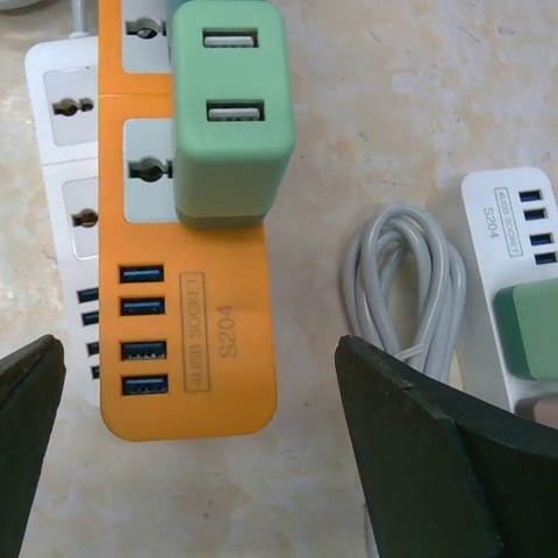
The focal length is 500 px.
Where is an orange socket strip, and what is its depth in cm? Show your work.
Position in the image: (213, 326)
Edges: (100, 269), (267, 263)
Size in the image = √((267 − 100)² + (269 − 263)²) = 167 px
Physical size ≈ 4.6 cm
Depth = focal length × physical size ÷ size in the image = 500 × 4.6 ÷ 167 = 13.8 cm
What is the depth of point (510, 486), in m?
0.066
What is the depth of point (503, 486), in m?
0.068
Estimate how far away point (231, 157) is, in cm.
10.3
